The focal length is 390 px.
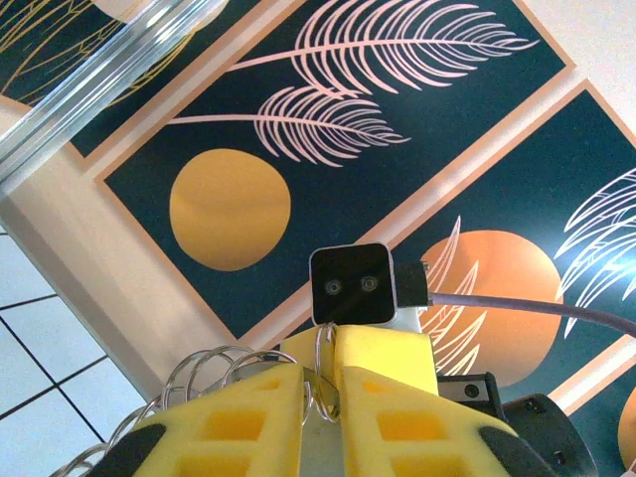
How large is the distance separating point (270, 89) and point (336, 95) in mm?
94

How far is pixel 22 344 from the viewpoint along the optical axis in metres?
0.402

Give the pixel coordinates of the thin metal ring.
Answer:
(327, 348)

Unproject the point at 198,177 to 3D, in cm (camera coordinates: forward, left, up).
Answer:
(57.3, 17.2, 9.2)

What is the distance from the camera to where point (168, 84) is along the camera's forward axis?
0.567m

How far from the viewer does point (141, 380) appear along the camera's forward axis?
0.564m

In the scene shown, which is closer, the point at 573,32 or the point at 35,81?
the point at 35,81

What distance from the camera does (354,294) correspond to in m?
0.198

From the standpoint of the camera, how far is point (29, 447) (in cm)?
33.7

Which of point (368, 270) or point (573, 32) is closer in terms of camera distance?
point (368, 270)

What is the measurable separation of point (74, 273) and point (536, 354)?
27.23 inches

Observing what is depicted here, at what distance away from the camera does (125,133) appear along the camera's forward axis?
0.573 m

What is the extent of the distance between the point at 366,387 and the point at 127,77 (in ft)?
2.023

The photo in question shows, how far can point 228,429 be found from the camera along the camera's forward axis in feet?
0.231

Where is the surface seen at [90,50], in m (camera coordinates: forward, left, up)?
(0.521, 0.302, 0.255)

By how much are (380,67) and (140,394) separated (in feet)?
1.791

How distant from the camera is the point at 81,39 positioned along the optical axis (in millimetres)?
498

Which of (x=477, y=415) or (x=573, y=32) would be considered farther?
(x=573, y=32)
